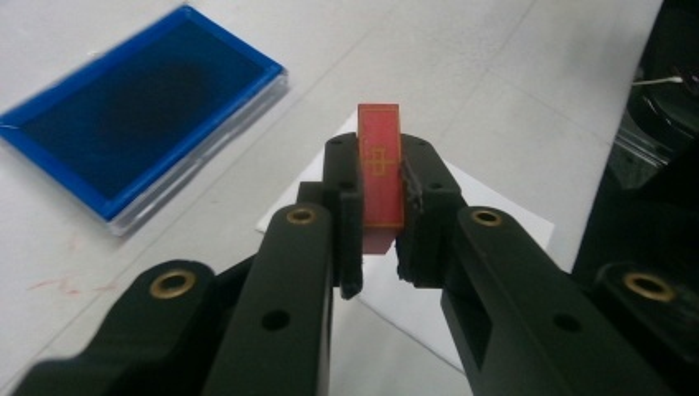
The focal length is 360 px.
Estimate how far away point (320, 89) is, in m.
0.243
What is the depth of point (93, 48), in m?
0.230
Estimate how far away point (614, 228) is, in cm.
28.5
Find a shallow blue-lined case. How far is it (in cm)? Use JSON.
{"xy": [119, 131], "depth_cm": 19.1}
